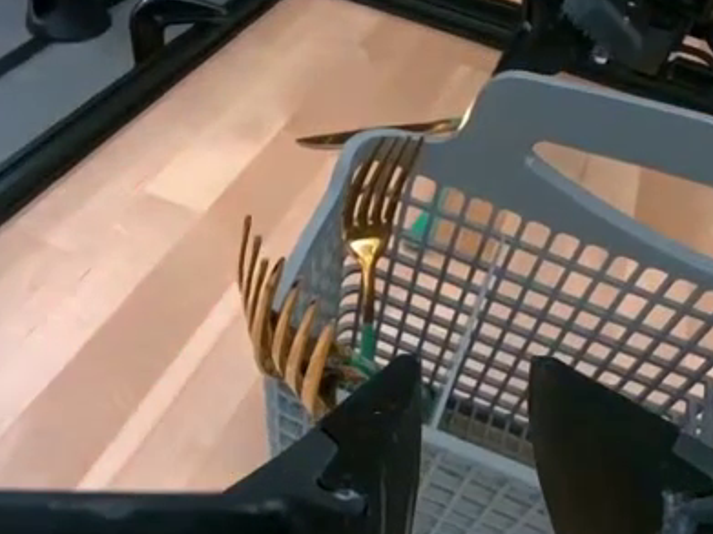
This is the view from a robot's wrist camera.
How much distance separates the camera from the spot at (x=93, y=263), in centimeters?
~36.8 cm

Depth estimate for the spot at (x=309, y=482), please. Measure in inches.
~2.4 in

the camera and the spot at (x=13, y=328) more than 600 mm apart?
no

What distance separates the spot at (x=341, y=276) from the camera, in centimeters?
~23.4 cm

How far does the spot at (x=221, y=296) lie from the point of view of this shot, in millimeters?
~360 mm

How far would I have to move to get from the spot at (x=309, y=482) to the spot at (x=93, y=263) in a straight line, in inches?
~13.5 in

